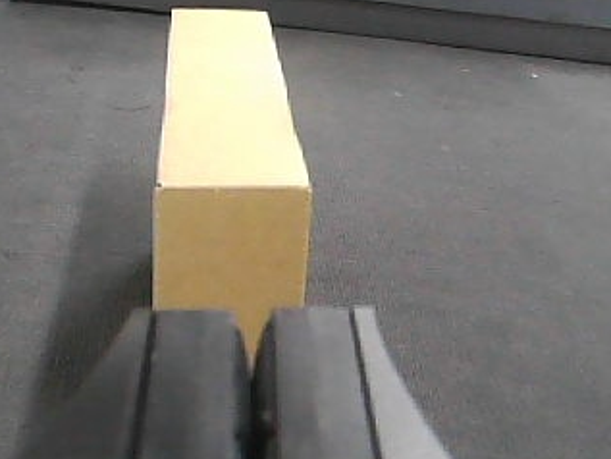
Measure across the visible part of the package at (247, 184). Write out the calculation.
Physical size ≈ 5.3 cm
Opposite edges: (157, 181), (311, 187)
Size in pixels = √((311 − 157)² + (187 − 181)²) = 154 px
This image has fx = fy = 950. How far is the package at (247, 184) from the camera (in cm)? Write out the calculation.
Depth = focal length × physical size / size in pixels = 950 × 5.3 / 154 = 32.7 cm
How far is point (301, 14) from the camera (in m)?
1.015
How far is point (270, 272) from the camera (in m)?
0.340
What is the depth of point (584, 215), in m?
0.685
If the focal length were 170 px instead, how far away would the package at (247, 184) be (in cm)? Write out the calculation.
Depth = focal length × physical size / size in pixels = 170 × 5.3 / 154 = 5.9 cm
